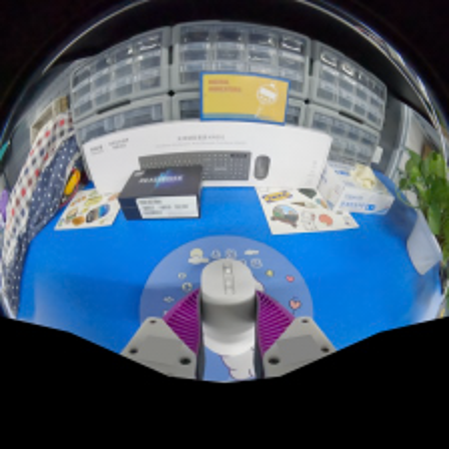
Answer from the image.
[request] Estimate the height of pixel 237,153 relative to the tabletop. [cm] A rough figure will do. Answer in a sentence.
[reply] Its height is 8 cm.
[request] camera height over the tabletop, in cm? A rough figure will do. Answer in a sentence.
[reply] The camera is at 21 cm.
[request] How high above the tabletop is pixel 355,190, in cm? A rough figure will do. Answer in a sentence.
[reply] Its height is 6 cm.
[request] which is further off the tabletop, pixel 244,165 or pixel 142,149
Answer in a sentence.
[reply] Pixel 142,149 is higher.
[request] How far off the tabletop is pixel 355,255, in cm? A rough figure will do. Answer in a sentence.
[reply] It's 0 cm up.
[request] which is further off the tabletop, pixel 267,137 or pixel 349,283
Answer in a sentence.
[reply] Pixel 267,137 is higher.
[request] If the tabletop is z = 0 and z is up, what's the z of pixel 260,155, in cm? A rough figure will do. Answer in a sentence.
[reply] It's 8 cm up.
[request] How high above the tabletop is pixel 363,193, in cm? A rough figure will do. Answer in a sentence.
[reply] Its height is 6 cm.
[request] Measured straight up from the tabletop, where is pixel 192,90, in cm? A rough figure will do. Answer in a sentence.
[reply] It's 20 cm up.
